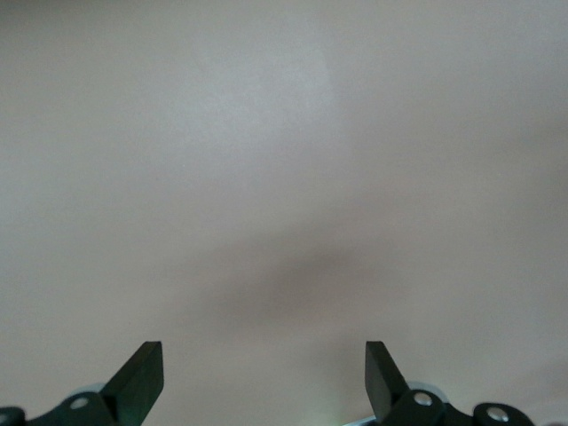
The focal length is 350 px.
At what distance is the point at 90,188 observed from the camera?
55.4cm

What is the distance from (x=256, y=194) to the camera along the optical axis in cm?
57.5

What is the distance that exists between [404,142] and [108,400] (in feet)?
1.845

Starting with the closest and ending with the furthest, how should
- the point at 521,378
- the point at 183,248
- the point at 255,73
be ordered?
the point at 255,73
the point at 183,248
the point at 521,378

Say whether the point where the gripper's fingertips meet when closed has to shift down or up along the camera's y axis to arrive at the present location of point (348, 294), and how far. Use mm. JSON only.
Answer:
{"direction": "down", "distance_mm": 76}

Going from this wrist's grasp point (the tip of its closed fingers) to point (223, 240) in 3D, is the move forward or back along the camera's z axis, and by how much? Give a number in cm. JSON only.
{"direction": "forward", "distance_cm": 42.0}

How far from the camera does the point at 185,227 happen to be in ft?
1.889

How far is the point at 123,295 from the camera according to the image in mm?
588

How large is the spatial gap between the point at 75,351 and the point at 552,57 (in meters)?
0.958

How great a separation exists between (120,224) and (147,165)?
10.9cm

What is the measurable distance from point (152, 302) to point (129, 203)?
0.572 feet

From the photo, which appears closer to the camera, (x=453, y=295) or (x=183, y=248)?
(x=183, y=248)

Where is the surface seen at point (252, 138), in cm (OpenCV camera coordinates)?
(-5.6, -12.8, 55.8)

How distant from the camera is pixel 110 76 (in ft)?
1.728

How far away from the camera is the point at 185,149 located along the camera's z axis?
55.4cm

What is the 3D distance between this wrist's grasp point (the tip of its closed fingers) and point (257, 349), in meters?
0.494

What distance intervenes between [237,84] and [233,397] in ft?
1.813

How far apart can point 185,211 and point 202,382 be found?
0.316m

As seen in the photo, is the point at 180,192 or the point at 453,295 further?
the point at 453,295

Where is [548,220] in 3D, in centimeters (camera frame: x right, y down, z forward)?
(47.5, 0.7, 62.0)

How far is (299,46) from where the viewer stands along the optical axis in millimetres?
539

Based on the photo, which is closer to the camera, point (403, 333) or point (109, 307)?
point (109, 307)

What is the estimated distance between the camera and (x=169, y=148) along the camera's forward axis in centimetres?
55.2

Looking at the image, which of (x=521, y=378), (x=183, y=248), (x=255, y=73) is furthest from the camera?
(x=521, y=378)

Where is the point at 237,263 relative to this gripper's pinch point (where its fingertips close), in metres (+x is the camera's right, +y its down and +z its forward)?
(-0.075, 0.017, 0.428)

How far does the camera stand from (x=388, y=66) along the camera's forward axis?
0.553 meters

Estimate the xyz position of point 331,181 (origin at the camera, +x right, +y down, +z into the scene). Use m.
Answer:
(0.075, -0.060, 0.580)
